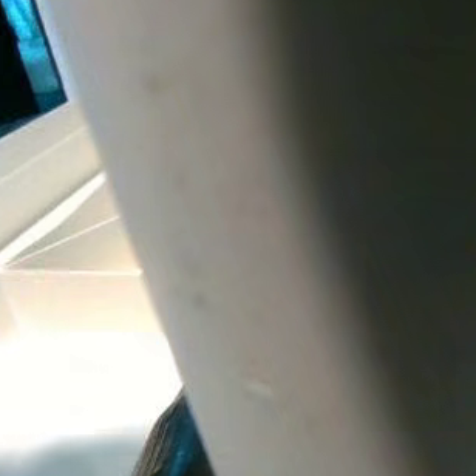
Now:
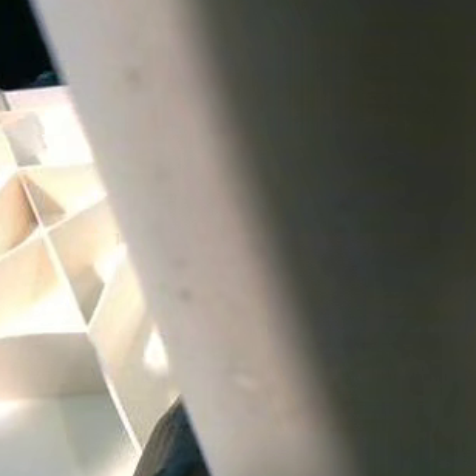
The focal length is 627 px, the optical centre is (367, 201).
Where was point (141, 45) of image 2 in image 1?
moved
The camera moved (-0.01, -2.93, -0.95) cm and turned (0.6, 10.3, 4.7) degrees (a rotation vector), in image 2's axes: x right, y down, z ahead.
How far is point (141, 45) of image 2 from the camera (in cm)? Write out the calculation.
In image 1: it moved, so can't triangulate
Depth ≈ 4.9 cm
